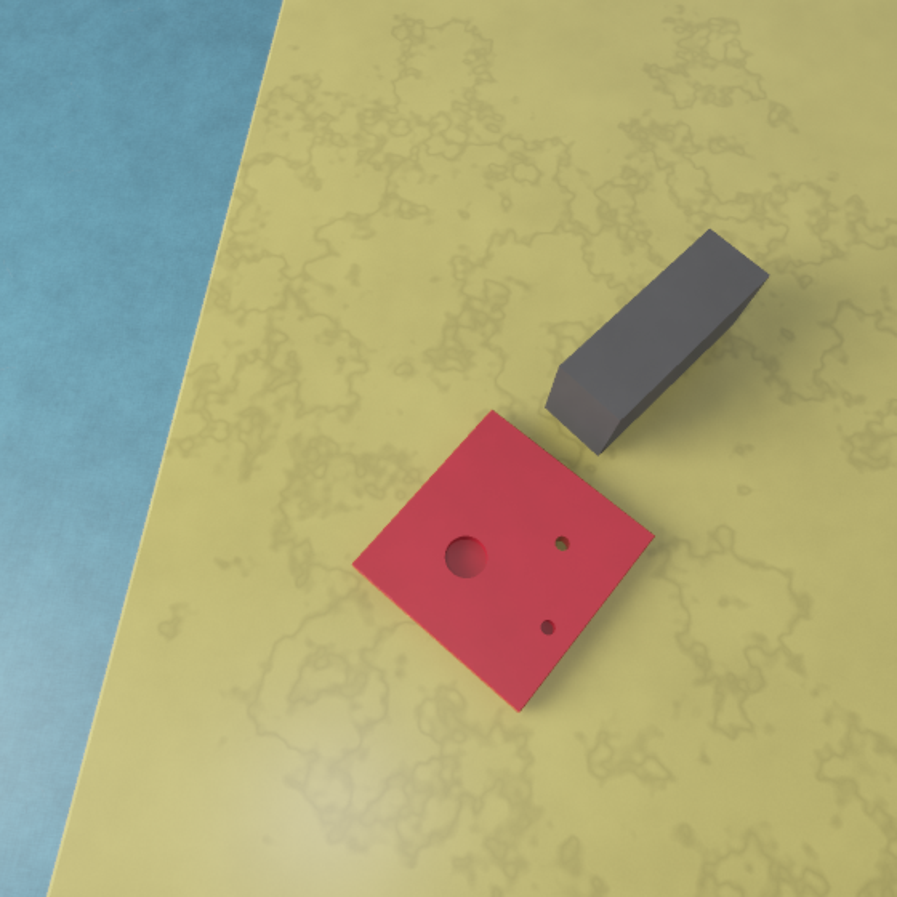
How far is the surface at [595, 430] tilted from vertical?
about 0°
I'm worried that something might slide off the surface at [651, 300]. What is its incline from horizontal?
about 0°
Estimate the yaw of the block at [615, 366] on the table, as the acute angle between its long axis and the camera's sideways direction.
about 44°
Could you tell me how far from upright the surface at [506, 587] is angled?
about 90°
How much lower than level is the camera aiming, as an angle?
about 70°
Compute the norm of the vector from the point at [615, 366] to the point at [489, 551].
about 9 centimeters
